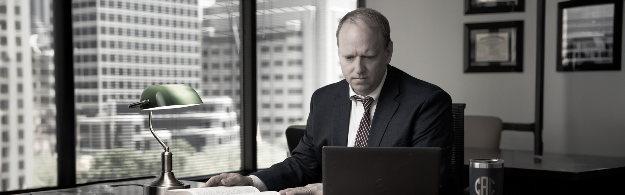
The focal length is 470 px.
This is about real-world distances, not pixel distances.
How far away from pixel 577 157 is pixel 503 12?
5.42 ft

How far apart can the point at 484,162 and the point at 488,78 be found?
340 centimetres

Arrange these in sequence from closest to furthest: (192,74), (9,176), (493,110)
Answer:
1. (9,176)
2. (192,74)
3. (493,110)

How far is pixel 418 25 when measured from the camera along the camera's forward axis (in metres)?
4.47

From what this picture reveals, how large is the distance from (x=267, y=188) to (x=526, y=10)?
327 cm

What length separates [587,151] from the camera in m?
3.57

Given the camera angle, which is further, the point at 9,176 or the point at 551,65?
the point at 551,65

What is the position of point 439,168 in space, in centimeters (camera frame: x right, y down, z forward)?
(27, 15, 101)

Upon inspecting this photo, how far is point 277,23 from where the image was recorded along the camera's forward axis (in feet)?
12.9

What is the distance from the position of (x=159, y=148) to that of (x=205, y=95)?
502 mm

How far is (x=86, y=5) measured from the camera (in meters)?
2.88

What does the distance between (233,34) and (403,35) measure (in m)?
1.74

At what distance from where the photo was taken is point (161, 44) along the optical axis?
3.26m

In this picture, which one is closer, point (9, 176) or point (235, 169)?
point (9, 176)

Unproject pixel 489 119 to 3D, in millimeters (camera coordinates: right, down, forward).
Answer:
(1164, 142, 3119)

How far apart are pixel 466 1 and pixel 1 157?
143 inches

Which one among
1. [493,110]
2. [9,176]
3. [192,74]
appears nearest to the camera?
[9,176]

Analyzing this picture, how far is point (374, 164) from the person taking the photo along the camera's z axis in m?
1.03

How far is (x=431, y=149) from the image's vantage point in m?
1.01

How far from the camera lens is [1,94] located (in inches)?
103

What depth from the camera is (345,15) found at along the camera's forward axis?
1.55 meters

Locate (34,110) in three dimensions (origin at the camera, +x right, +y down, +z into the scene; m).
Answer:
(-1.59, 0.08, 2.71)
